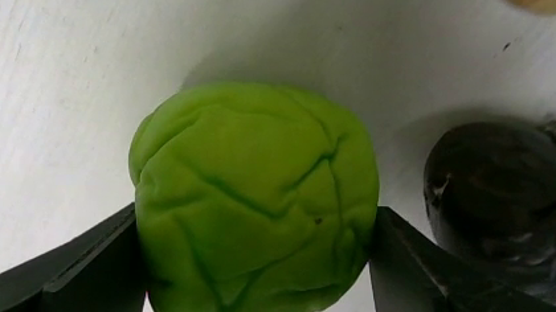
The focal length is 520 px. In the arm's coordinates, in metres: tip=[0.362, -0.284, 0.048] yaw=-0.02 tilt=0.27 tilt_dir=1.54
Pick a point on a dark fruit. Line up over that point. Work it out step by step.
Dark fruit: pixel (524, 202)
Going straight down, the gripper lands at: (259, 216)
Error right in the image ≈ 0.070 m
Error up in the image ≈ 0.012 m
Image right, in the arm's axes = (cos(yaw), sin(yaw)) = (cos(-0.02), sin(-0.02)) = (1.000, -0.020)
Image up, in the arm's axes = (-sin(yaw), cos(yaw)) = (0.020, 1.000)
Move = error right × image right + error up × image up = 0.070 × (1.000, -0.020) + 0.012 × (0.020, 1.000) = (0.070, 0.011) m
Goal = tip + move = (0.362, -0.284) + (0.070, 0.011) = (0.432, -0.273) m
Distance to move = √(0.070² + 0.011²) = 0.071 m
Already lined up (within 0.02 m)? 0.071 ≥ 0.02, so no
